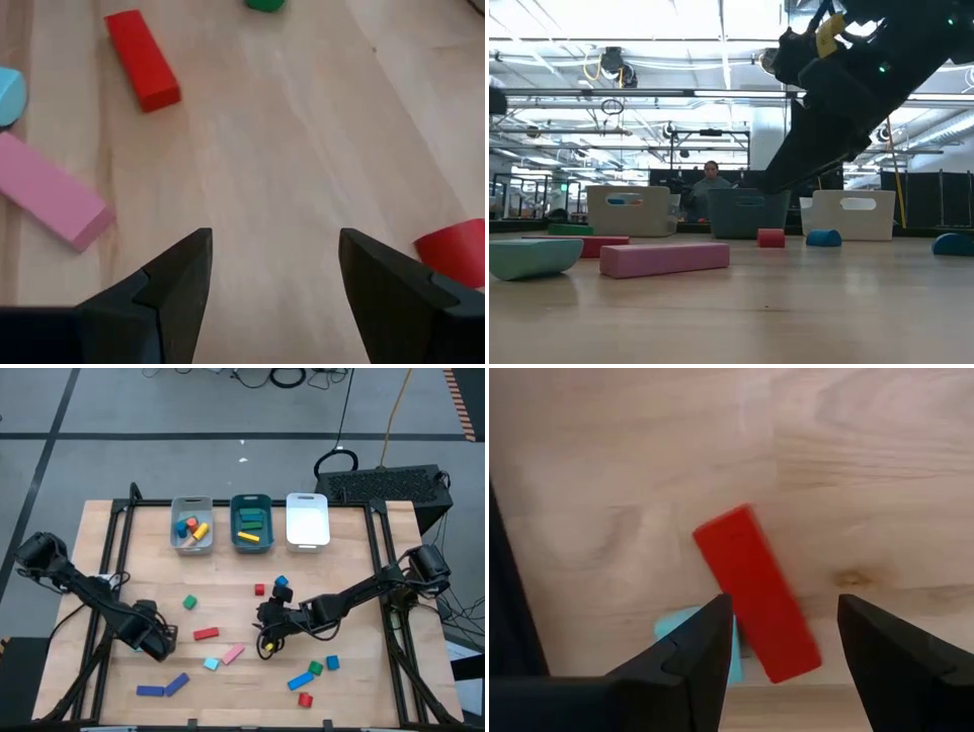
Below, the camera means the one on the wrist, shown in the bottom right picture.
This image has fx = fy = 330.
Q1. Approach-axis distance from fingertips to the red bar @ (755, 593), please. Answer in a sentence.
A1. In the pointing direction, the distance still to close between the jaws and the red bar @ (755, 593) is 1.0 in.

